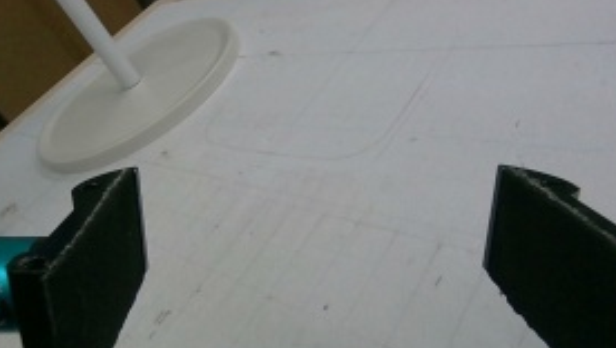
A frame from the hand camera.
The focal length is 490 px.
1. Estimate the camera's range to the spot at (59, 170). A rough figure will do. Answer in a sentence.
Its depth is about 15 inches.
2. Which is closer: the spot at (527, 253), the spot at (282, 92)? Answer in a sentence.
The closer one is the spot at (527, 253).
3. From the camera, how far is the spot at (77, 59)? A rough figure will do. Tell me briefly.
Roughly 74 inches.
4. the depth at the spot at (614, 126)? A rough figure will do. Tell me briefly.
Roughly 8 inches.
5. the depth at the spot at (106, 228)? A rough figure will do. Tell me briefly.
Approximately 3 inches.
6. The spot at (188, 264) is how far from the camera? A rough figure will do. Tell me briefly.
10 inches, roughly.
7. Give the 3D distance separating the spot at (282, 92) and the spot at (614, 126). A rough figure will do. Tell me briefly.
roughly 8 inches
